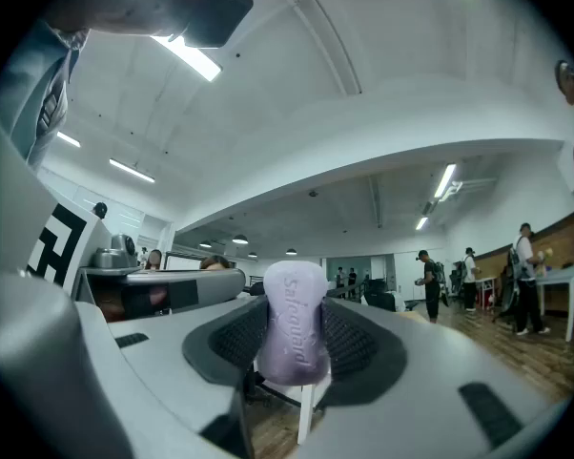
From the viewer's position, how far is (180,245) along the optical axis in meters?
5.607

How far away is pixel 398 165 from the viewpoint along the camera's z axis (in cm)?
94.0

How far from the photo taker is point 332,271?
5419 mm

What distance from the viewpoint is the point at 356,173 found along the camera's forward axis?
1092 millimetres

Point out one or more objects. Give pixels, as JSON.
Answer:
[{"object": "table", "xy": [560, 272]}]

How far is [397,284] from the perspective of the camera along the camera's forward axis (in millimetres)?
4058
